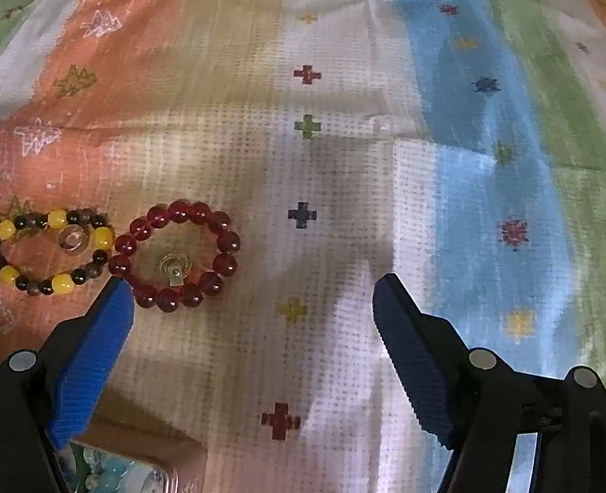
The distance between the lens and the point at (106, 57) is 25.8 centimeters.
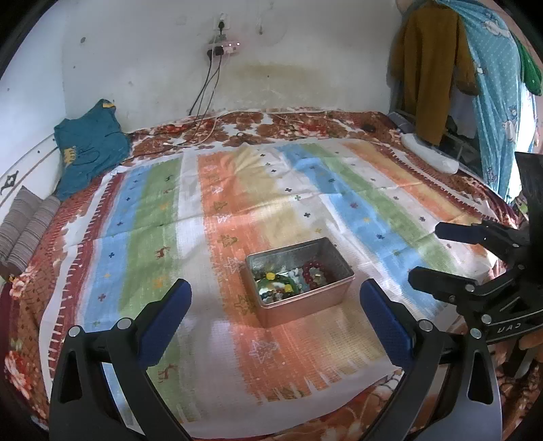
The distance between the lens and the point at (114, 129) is 73.9 centimeters.
